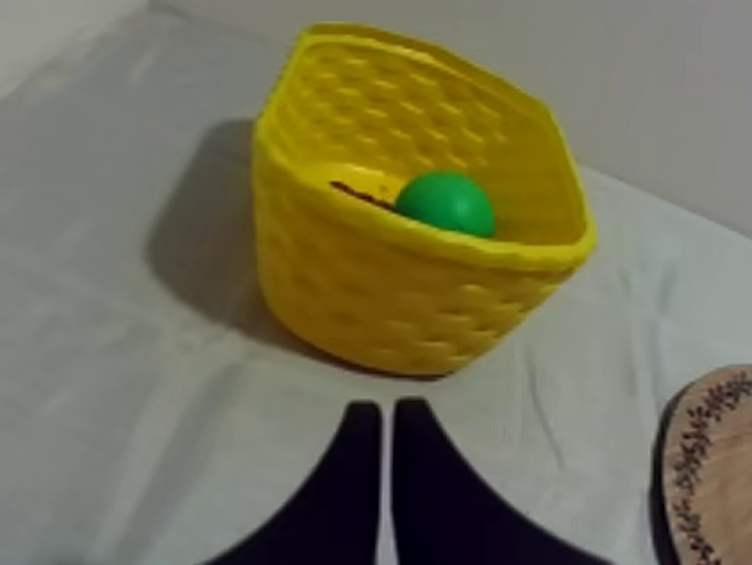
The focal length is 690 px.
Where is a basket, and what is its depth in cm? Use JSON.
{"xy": [402, 294], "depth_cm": 32.9}
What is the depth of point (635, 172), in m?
0.670
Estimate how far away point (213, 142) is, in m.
0.529
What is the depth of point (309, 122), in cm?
49.2
